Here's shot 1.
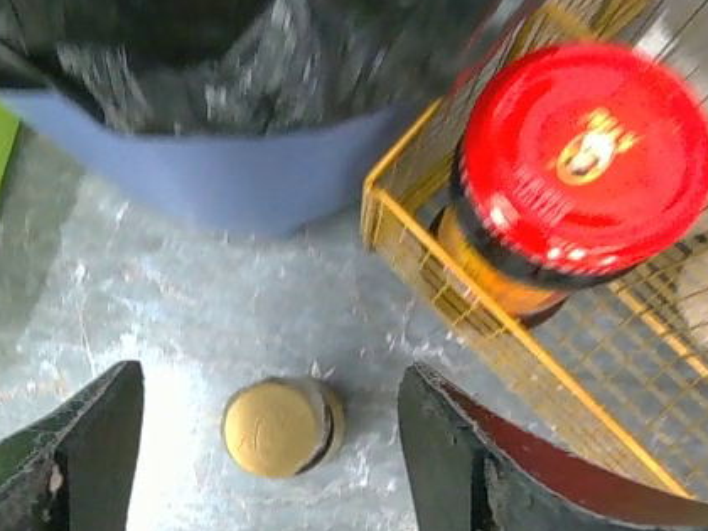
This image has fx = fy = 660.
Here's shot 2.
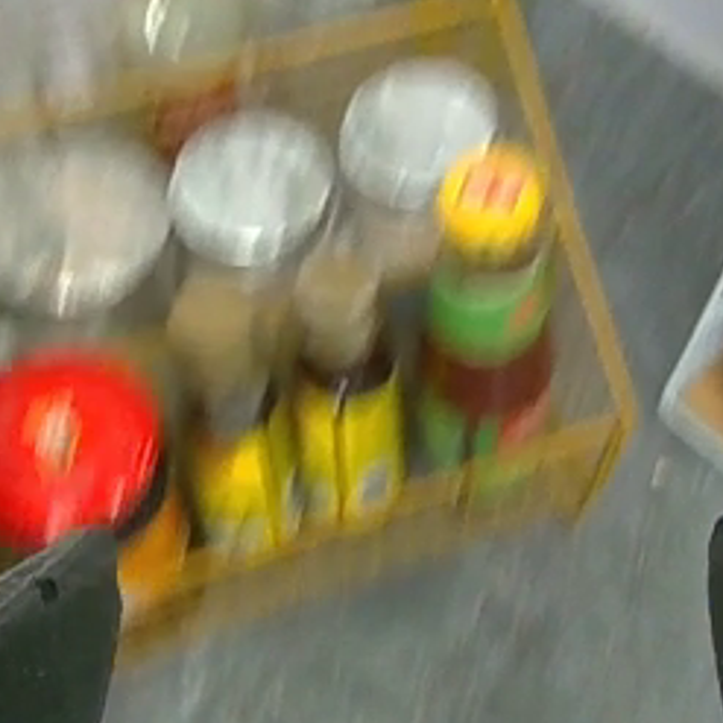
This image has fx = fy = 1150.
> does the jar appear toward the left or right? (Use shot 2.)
left
